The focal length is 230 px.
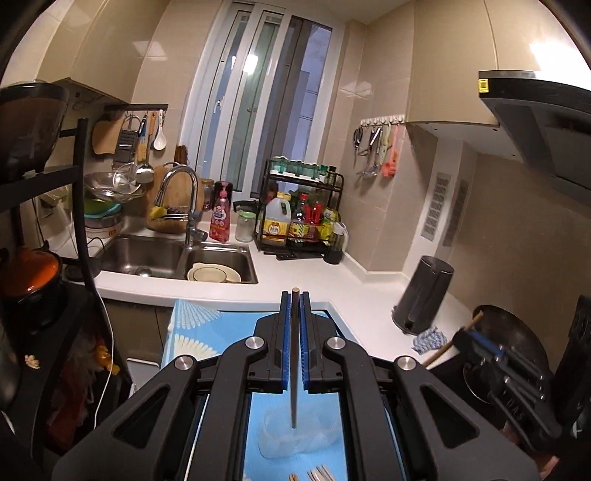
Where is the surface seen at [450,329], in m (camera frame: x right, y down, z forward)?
(0.598, 0.340, 0.681)

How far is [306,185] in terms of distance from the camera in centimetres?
109.8

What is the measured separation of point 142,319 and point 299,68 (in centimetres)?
142.8

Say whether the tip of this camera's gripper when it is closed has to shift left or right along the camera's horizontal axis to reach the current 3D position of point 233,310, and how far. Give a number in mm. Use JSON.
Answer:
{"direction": "left", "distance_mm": 194}

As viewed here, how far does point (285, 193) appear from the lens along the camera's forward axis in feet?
3.546

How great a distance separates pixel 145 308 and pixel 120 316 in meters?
0.124

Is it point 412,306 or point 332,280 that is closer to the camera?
point 412,306

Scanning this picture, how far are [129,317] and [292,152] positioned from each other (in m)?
1.137

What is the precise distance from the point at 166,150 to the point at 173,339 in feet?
2.918

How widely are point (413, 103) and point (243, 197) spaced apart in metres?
0.982

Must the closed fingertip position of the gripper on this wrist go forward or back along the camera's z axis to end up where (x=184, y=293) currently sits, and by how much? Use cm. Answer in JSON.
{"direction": "forward", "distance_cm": 50.3}

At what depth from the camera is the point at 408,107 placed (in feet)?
2.289

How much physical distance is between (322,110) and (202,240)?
0.972 m

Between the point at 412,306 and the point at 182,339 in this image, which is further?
the point at 412,306

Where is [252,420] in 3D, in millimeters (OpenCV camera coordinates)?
(-90, 370, 355)

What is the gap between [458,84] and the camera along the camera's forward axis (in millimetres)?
456

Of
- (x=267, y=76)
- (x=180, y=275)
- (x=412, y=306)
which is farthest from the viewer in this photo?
(x=267, y=76)

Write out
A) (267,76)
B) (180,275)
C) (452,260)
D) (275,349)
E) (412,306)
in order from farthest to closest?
(267,76)
(452,260)
(180,275)
(412,306)
(275,349)

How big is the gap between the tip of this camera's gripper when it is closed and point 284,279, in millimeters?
750

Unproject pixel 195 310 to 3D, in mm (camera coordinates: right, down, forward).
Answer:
(-292, 201, 589)

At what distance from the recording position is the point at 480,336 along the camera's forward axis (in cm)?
13.1

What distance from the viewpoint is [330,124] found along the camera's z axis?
1145mm

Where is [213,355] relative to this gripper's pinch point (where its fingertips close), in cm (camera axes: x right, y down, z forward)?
(-20.9, 25.4, 36.5)

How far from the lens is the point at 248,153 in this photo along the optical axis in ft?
3.784

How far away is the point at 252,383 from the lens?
6.1 cm

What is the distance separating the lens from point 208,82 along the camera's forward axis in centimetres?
95.8

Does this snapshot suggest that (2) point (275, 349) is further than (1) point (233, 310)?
No
